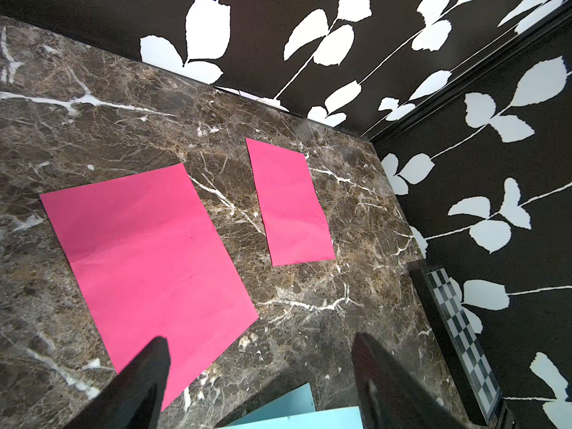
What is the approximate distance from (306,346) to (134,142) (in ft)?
1.081

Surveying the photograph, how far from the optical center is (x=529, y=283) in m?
0.654

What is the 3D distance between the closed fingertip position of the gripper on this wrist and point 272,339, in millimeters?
226

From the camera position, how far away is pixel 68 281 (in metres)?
0.186

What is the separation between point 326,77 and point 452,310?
1.918ft

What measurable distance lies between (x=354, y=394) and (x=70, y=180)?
1.416 feet

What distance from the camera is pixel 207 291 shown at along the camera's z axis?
10.44 inches

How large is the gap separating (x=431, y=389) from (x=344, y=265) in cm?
27.5

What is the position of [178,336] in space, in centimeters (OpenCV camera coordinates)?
(-10.7, 11.3, 22.9)

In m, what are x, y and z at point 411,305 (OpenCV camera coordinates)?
(0.268, 0.185, 0.566)

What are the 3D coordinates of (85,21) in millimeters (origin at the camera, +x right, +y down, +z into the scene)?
(-268, -242, 285)

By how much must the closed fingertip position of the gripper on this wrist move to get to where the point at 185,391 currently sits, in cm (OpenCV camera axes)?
(-8.2, 10.6, 12.2)

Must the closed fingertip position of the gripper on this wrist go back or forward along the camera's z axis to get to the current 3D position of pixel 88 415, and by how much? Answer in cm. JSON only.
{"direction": "back", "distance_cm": 4.1}

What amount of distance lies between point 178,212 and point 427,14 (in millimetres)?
563

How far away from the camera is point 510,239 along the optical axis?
2.210ft

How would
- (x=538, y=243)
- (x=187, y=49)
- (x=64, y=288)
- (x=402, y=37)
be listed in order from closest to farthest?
(x=64, y=288) → (x=187, y=49) → (x=402, y=37) → (x=538, y=243)

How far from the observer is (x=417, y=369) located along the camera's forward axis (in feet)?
1.591

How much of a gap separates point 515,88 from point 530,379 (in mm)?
662

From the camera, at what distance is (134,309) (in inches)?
8.33

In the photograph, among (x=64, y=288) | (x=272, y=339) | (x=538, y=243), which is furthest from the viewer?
(x=538, y=243)

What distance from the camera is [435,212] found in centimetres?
77.9

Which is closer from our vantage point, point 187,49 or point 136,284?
point 136,284

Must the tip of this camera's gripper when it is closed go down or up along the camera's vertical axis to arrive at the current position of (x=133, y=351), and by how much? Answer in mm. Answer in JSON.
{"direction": "down", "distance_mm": 65}

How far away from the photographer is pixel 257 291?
0.311 meters

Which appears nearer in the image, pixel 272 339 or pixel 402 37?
pixel 272 339

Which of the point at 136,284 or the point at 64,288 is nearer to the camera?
the point at 64,288

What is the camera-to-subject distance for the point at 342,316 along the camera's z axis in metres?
0.401
